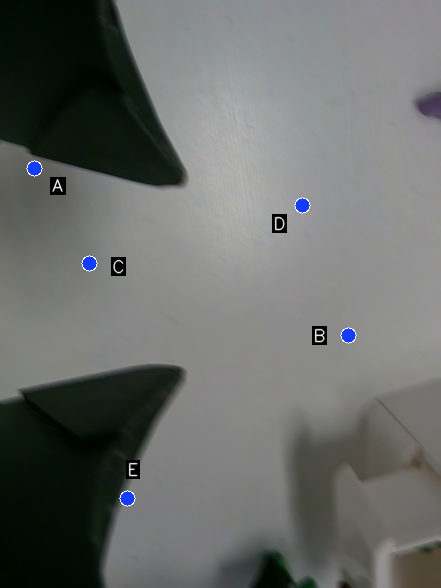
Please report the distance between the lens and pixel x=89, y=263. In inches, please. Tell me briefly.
Roughly 12.8 in from the viewpoint.
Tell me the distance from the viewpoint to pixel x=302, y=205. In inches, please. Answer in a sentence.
It's about 13.4 in away.
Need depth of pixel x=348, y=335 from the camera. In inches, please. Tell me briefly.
About 15.5 in.
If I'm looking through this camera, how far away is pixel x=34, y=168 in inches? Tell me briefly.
About 11.6 in from the camera.
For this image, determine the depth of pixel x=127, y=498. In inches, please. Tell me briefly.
Roughly 16.4 in.
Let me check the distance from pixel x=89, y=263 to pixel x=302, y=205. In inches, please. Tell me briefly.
Roughly 8.0 in in a straight line.
